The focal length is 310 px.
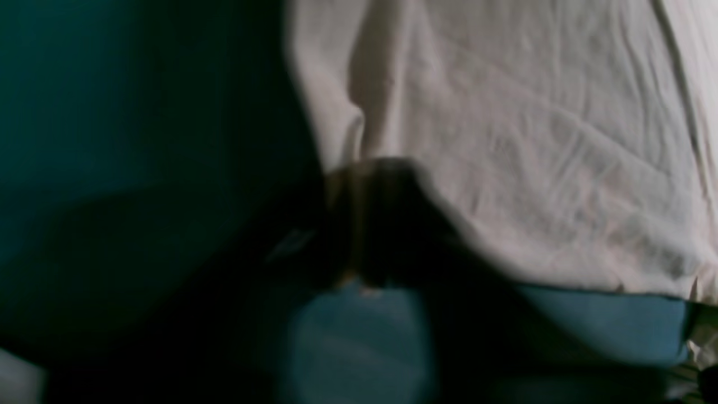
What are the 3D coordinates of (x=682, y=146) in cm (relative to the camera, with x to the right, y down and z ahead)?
(22.4, -4.1, 21.1)

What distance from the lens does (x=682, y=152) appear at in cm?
21.2

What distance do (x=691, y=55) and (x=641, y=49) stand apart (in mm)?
70

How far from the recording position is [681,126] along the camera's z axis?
209 mm

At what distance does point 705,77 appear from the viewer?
219mm

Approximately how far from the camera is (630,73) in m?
0.178

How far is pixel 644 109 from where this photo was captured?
0.187m

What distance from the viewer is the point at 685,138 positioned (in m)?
0.212

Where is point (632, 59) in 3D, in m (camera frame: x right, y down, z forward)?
(0.158, -0.086, 0.177)

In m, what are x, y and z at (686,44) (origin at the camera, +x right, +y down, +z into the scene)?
(0.221, -0.111, 0.203)

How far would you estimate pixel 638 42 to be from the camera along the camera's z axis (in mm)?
178

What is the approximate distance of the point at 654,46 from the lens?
0.186 metres

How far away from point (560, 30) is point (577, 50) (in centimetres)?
1.6

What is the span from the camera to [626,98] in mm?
177
